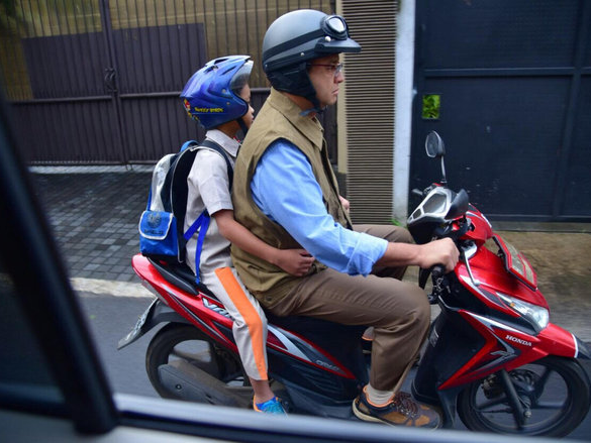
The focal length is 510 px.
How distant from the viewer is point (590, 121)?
5.01m

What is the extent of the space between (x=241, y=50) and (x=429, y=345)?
220 inches

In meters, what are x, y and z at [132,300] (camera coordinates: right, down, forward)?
(-1.36, 0.66, 4.22)

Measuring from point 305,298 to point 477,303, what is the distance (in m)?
0.76

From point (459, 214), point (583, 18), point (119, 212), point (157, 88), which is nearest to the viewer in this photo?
point (459, 214)

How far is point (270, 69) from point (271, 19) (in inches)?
203

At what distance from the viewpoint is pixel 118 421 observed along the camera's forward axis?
1.07 metres

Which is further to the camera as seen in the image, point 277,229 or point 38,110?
point 38,110

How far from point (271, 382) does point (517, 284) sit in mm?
1287

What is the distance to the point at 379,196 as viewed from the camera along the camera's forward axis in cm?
510

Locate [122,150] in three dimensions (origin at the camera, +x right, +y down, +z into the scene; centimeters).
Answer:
(-273, -112, 795)

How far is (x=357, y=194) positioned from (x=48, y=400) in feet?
14.0

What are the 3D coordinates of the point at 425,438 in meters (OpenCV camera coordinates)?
(0.24, 0.40, 0.93)

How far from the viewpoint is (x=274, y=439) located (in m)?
1.01

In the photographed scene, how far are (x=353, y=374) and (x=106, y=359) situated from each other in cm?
177

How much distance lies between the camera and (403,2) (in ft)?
14.9

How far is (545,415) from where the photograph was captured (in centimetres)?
271

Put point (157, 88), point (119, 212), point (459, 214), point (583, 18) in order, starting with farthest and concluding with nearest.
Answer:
point (157, 88) > point (119, 212) > point (583, 18) > point (459, 214)

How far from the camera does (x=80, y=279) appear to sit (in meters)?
4.58

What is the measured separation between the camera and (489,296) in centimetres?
221

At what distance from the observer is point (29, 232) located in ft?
3.03

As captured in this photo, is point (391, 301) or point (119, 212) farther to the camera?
point (119, 212)

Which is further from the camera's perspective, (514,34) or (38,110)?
(38,110)
